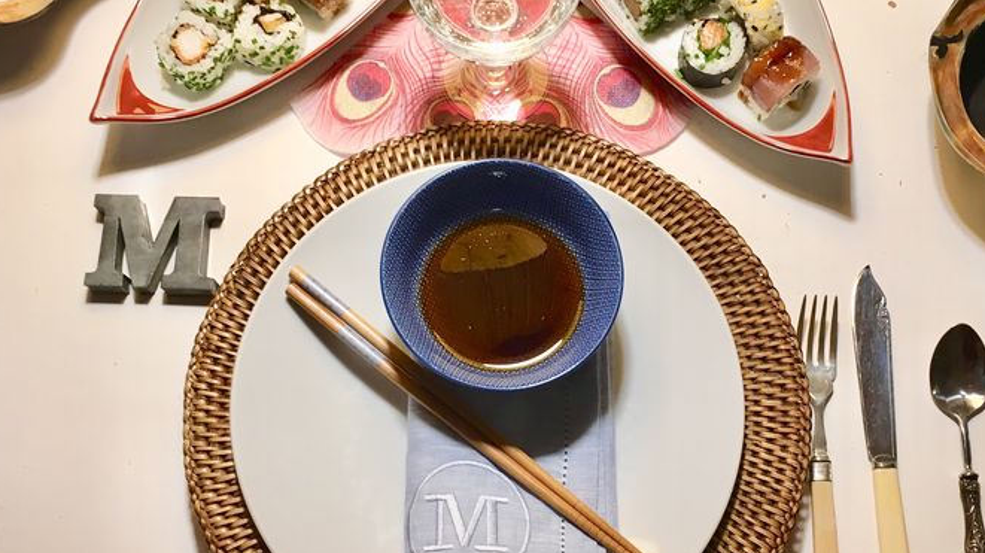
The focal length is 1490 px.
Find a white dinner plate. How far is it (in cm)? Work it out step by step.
Pixel: (361, 419)
Edge pixels: (236, 441), (741, 392)
Size in pixels = sqrt((741 - 236)^2 + (441 - 392)^2) = 507 px
Real size ≈ 26.8 cm
Distance from the camera = focal length * real size / size in pixels = 1490 * 26.8 / 507 = 78.8 cm
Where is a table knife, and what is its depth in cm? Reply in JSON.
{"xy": [882, 444], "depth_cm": 82.7}
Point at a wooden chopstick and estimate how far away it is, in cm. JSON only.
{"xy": [459, 421], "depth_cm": 77.6}
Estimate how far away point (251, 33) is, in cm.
86.2
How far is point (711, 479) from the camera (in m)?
0.774
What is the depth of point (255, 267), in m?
0.806
